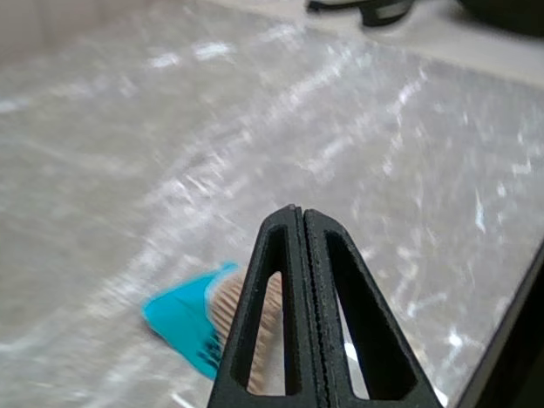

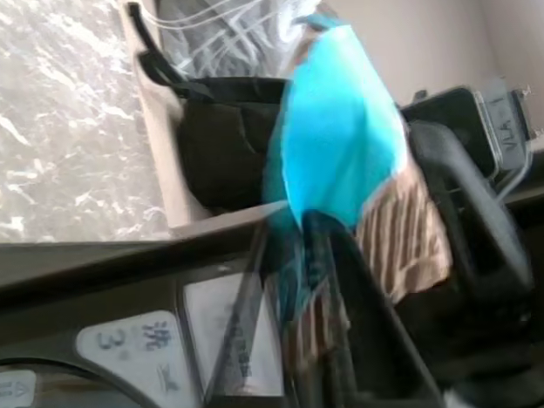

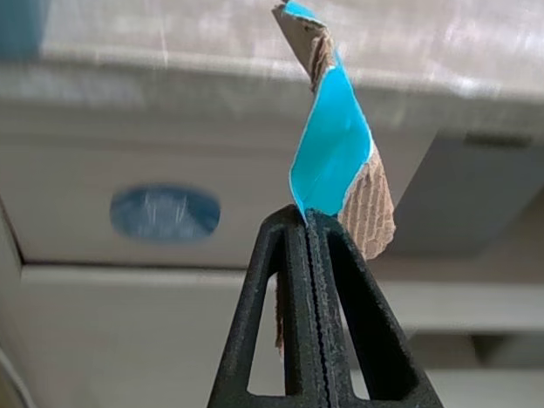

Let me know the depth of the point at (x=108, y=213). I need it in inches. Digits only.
20.2
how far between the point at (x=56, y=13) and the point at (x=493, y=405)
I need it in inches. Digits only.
44.1
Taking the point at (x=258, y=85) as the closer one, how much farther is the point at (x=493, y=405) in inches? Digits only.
31.0
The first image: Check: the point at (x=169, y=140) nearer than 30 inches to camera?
yes
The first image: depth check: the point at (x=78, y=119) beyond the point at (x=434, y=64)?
no
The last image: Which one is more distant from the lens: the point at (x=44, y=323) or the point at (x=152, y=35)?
point at (x=44, y=323)
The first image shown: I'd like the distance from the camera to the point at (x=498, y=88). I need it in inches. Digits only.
21.2
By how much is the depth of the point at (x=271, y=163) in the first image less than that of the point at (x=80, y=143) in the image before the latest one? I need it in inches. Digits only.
5.3
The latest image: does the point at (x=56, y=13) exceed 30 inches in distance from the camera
no
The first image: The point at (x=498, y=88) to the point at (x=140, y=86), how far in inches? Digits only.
13.1
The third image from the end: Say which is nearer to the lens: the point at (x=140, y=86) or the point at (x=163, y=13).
point at (x=140, y=86)
